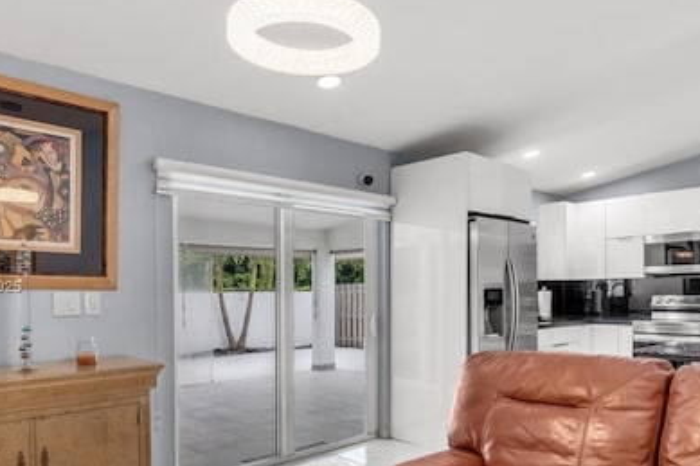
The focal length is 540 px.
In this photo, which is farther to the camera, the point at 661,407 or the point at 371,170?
the point at 371,170

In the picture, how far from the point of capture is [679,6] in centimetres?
303

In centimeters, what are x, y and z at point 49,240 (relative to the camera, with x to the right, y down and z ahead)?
(-158, 5, 288)

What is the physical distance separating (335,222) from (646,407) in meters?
2.85

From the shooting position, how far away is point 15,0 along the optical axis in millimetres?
2506

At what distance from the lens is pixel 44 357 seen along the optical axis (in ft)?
9.12

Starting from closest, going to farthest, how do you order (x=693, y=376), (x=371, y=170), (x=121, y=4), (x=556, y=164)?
(x=693, y=376)
(x=121, y=4)
(x=371, y=170)
(x=556, y=164)

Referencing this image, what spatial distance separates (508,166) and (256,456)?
3013mm

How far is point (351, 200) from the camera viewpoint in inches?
168

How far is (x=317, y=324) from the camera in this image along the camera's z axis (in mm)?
4175

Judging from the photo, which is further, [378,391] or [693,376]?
[378,391]

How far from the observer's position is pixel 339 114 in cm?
391

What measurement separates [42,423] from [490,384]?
1.98 meters

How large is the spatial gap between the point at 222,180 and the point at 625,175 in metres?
4.78

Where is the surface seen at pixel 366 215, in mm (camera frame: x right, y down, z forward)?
(138, -130, 4423)

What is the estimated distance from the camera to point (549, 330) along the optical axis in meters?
5.15

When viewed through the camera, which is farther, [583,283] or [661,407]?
[583,283]

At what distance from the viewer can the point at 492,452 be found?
2025 millimetres

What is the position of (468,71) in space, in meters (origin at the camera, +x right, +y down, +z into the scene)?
(0.76, -1.01, 3.51)

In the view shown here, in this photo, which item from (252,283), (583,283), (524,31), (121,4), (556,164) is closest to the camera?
(121,4)

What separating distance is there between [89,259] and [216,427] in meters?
1.39

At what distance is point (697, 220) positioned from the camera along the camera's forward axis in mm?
5297

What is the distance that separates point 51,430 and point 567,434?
2195 millimetres
